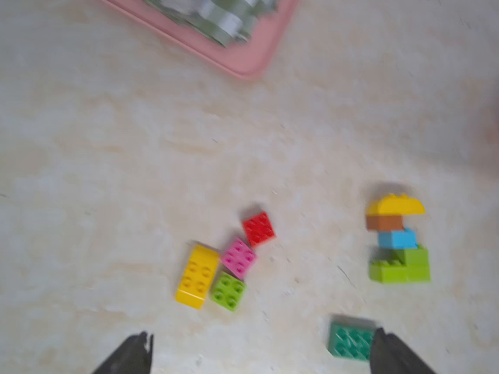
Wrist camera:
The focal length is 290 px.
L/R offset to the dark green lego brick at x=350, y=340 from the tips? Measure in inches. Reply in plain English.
The left/right displacement of the dark green lego brick at x=350, y=340 relative to the tool tip is 4.4 in right.
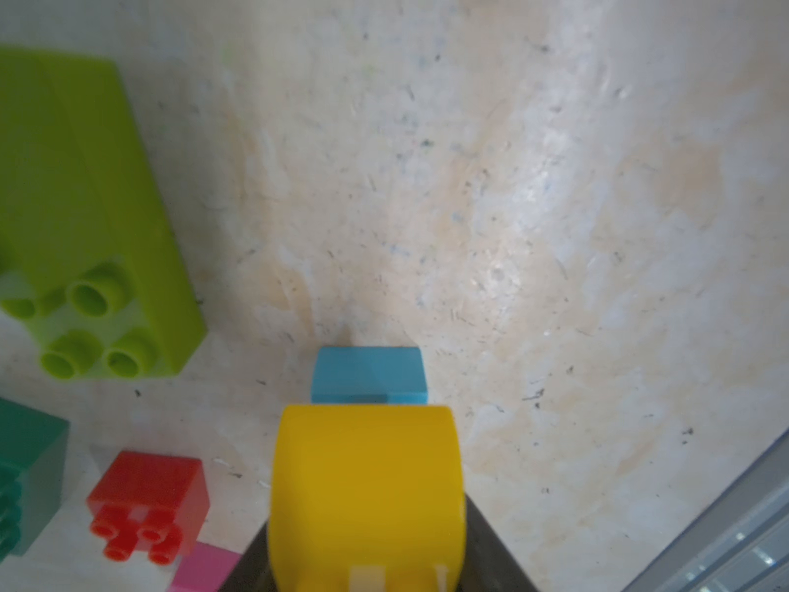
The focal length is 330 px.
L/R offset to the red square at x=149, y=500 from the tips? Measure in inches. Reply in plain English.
The left/right displacement of the red square at x=149, y=500 relative to the tool tip is 3.0 in left.
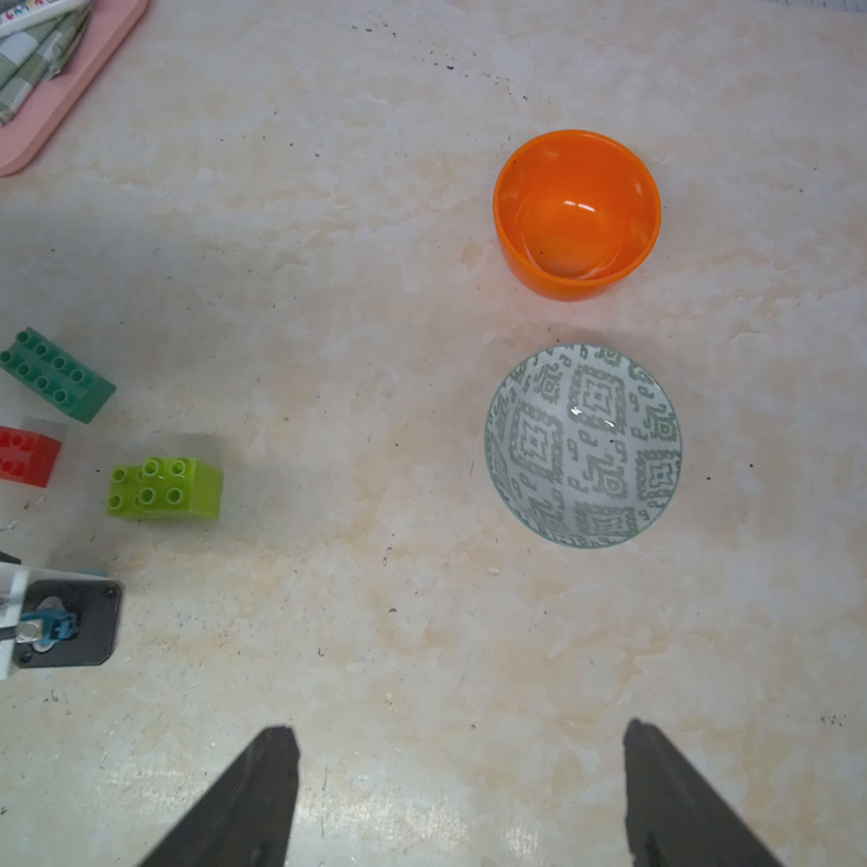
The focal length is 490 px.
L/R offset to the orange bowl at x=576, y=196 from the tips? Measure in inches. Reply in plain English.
The left/right displacement of the orange bowl at x=576, y=196 relative to the tool tip is 3.0 in right.
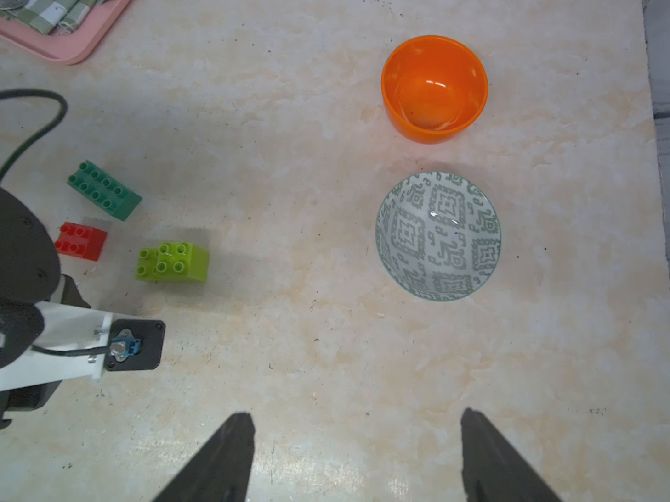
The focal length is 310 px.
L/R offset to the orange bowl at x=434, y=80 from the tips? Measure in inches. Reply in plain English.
The left/right displacement of the orange bowl at x=434, y=80 relative to the tool tip is 3.1 in right.
